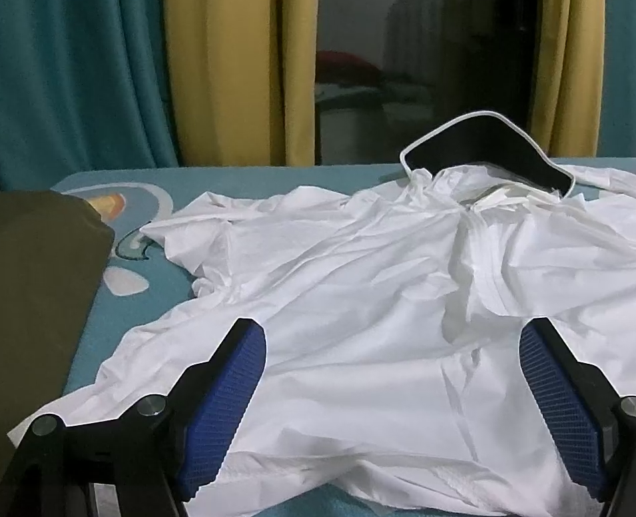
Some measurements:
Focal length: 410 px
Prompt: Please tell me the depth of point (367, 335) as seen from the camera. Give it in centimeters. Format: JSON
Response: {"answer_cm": 28.6}

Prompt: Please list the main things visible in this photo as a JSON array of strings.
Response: ["white garment", "teal curtain", "yellow curtains", "dark glass pane", "olive-green fabric item", "teal patterned bed covering", "black object with white edging", "gripper fingers"]

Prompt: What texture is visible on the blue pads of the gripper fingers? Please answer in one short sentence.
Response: The blue pads have a fine, grid-like texture of small raised bumps.

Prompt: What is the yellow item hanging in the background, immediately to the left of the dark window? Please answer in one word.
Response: Curtain

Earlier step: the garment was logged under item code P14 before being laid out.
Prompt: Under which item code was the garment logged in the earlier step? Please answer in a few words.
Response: Item code P14

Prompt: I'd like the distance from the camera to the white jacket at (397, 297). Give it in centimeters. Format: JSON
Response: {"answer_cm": 32.6}

